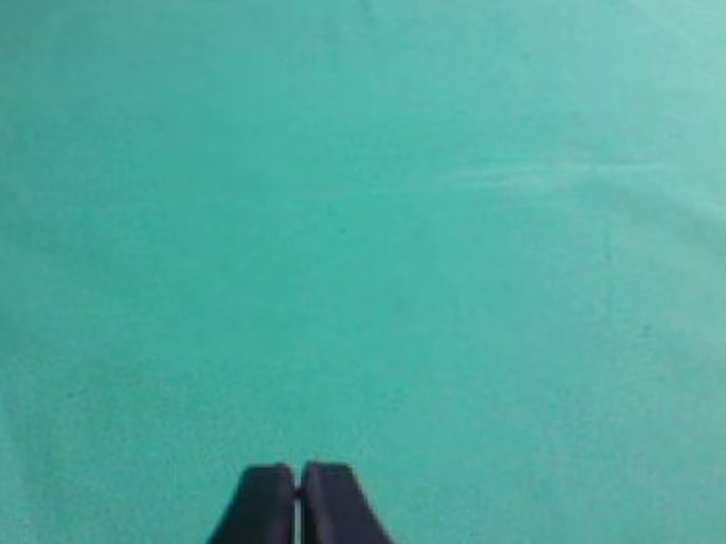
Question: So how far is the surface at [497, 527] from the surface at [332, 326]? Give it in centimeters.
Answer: 9.2 cm

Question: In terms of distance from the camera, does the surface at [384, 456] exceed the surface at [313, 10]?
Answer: No

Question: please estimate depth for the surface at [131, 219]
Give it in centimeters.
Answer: 36.7 cm

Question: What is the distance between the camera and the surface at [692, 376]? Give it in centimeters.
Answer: 31.3 cm

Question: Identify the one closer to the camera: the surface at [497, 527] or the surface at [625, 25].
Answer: The surface at [497, 527]

